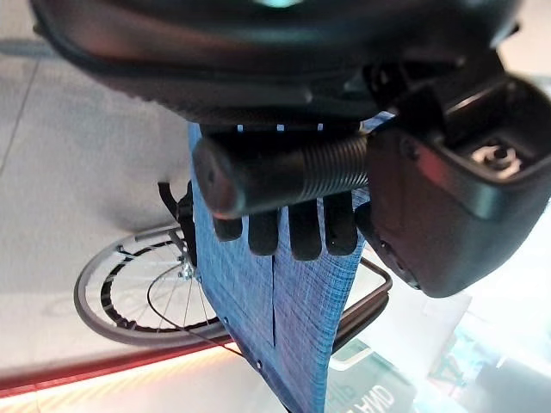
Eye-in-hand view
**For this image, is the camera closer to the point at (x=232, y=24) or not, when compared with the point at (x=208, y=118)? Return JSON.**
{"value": true}

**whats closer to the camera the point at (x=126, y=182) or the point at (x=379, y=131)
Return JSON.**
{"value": "point at (x=379, y=131)"}

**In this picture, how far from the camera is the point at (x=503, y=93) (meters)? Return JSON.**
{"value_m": 0.061}

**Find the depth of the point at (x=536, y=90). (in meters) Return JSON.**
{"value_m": 0.061}

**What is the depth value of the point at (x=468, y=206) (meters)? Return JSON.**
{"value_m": 0.073}

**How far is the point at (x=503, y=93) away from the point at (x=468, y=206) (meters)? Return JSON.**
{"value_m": 0.029}

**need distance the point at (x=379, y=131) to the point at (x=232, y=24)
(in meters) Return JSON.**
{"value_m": 0.044}

